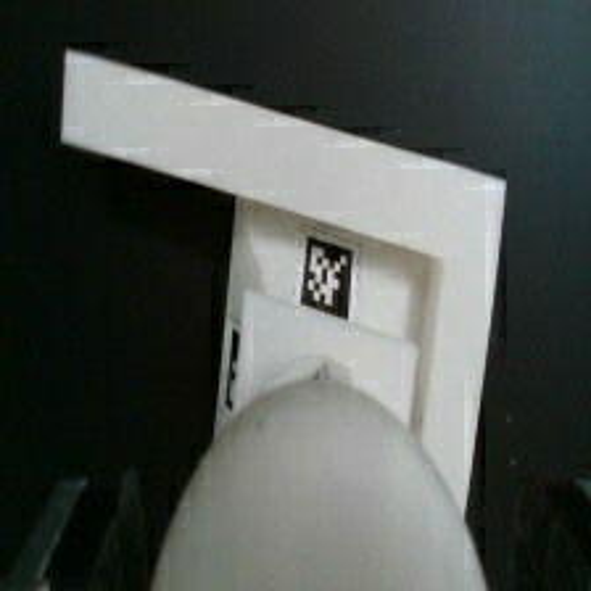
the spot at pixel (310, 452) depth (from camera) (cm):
6.8
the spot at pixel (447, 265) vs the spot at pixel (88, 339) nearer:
spot at pixel (447, 265)
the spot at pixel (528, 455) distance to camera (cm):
19.4
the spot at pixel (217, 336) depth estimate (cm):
19.5
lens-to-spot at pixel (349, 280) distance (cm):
17.7
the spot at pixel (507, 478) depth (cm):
19.5
